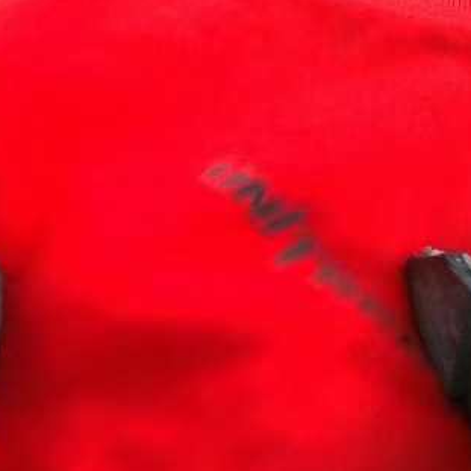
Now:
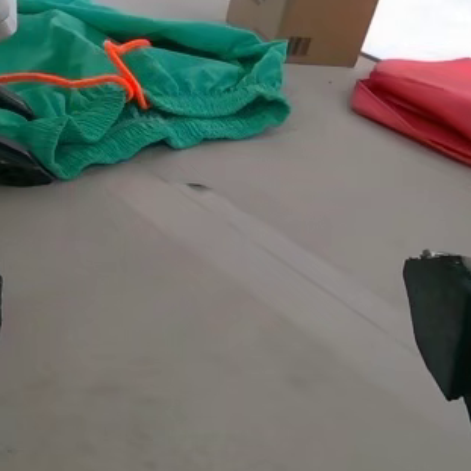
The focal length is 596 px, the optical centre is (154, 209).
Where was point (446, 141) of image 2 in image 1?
out of view
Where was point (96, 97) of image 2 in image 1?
out of view
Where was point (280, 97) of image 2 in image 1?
out of view
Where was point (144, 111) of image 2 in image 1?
out of view
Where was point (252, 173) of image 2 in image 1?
out of view
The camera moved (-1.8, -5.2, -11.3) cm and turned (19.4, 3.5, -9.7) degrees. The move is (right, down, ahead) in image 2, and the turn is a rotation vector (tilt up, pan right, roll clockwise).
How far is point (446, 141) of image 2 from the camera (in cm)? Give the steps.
Same point in image 1: out of view, so can't triangulate
Depth ~ 50.2 cm
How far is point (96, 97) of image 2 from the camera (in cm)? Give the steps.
Same point in image 1: out of view, so can't triangulate
Depth ~ 41.2 cm
